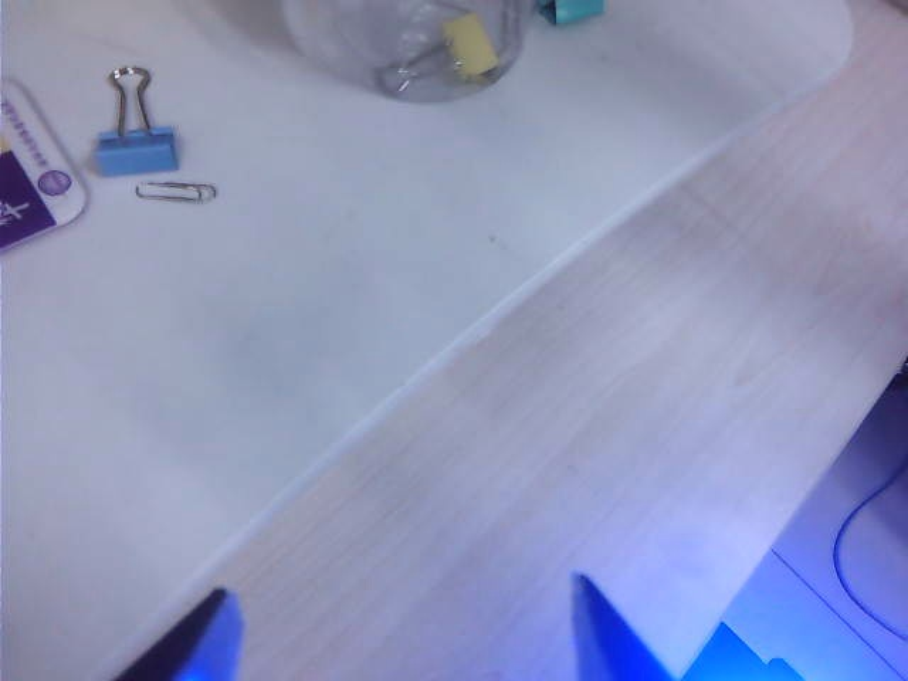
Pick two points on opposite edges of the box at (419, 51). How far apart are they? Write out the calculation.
True size ≈ 9.6 cm
Edge pixels: (301, 51), (521, 51)
Size in the image = 521 - 301 = 220 px
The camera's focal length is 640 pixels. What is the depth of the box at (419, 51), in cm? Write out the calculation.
Depth = focal length × true size / size in the image = 640 × 9.6 / 220 = 27.9 cm
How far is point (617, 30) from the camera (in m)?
0.30
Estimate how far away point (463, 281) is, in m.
0.24
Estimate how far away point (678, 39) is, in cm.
30.9
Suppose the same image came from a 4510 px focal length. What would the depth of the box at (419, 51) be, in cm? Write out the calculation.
Depth = focal length × true size / size in the image = 4510 × 9.6 / 220 = 196.8 cm
